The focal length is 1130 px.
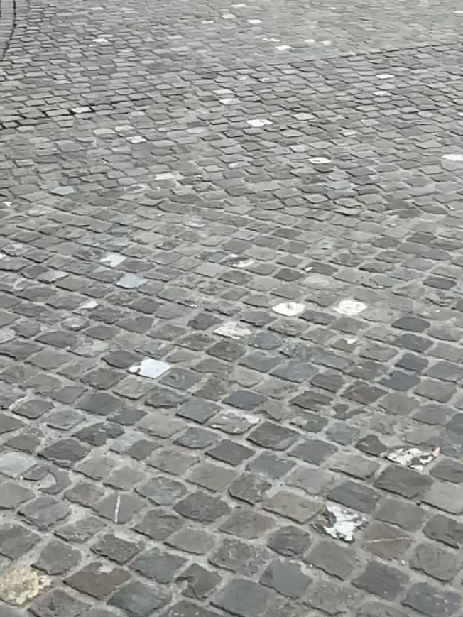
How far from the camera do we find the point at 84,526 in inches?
97.0

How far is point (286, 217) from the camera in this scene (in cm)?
412

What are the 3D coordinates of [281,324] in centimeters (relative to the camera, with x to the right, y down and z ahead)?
(15, 4, 334)

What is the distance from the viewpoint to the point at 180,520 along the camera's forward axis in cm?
248

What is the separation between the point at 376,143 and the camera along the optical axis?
4.89 meters

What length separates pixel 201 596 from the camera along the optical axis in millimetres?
2251

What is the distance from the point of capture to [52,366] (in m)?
3.14

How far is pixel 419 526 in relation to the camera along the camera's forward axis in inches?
95.7

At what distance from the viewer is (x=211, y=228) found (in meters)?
4.04

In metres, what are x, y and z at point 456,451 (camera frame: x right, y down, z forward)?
(0.53, 0.34, 2.68)

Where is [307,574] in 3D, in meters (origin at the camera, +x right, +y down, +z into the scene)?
(0.15, 0.53, 2.30)

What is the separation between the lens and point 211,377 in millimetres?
3063
